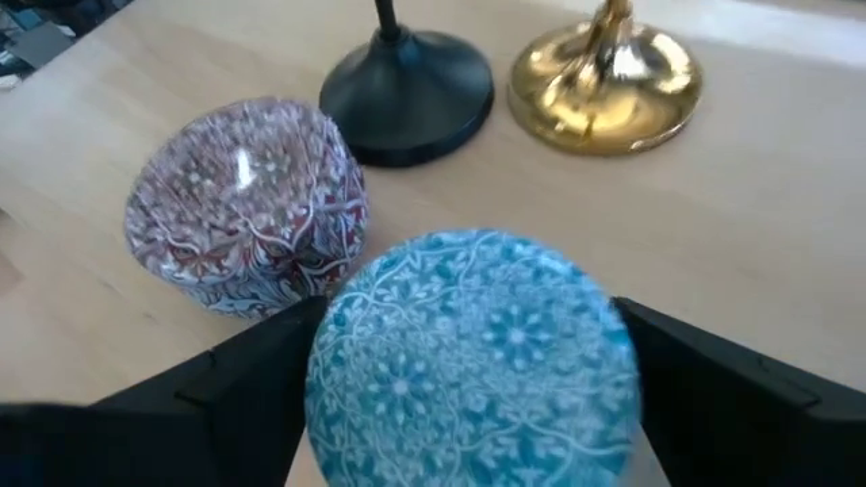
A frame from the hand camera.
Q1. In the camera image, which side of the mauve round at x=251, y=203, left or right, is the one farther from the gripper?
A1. left

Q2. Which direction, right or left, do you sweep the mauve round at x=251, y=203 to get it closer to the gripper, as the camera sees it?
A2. right

